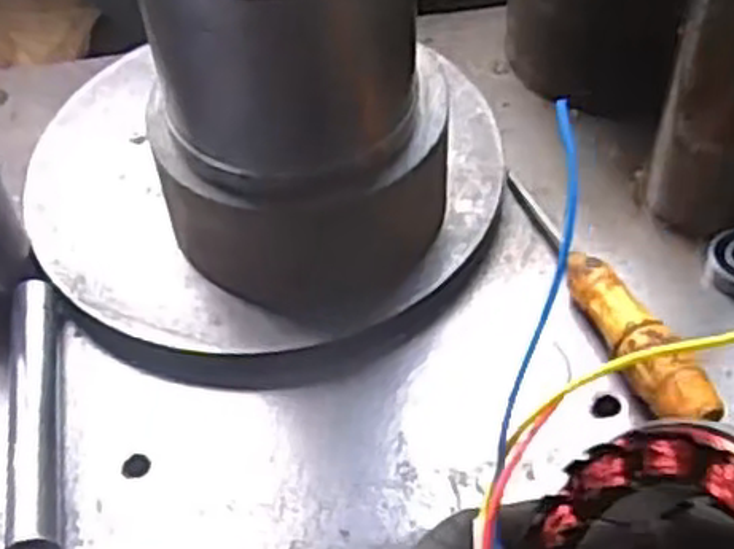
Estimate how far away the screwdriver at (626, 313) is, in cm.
51.3
